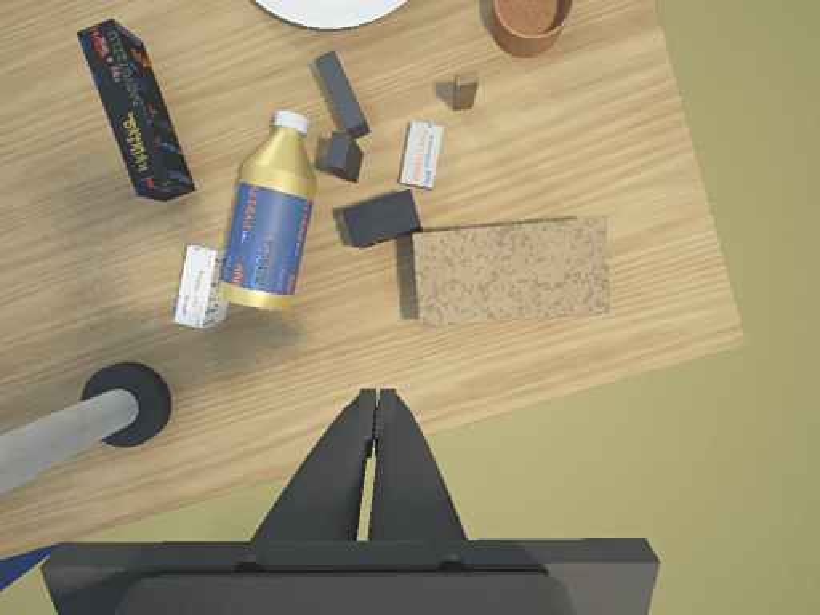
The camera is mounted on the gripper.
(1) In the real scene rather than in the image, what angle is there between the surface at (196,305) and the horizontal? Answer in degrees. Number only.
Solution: 1
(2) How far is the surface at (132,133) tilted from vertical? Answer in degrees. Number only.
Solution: 90
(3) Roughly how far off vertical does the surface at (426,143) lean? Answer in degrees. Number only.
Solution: 90
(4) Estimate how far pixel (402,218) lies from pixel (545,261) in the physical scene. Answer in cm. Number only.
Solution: 13.2
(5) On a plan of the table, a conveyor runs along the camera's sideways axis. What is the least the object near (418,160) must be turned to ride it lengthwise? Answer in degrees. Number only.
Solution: 79
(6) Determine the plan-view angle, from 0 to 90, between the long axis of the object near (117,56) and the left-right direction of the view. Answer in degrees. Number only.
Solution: 72
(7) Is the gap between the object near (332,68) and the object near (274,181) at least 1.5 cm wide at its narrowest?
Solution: yep
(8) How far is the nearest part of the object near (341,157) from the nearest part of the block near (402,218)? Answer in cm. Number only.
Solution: 3.0
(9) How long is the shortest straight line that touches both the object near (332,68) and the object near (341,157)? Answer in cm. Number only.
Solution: 1.0
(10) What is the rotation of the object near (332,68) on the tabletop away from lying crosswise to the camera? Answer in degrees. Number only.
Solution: 66
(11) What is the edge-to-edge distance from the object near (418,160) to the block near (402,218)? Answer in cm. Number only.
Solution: 1.0
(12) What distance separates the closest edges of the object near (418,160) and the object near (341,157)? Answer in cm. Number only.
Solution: 4.3
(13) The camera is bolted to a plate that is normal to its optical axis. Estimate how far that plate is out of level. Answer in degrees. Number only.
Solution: 6
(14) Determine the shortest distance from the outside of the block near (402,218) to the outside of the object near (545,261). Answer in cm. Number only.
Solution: 0.5
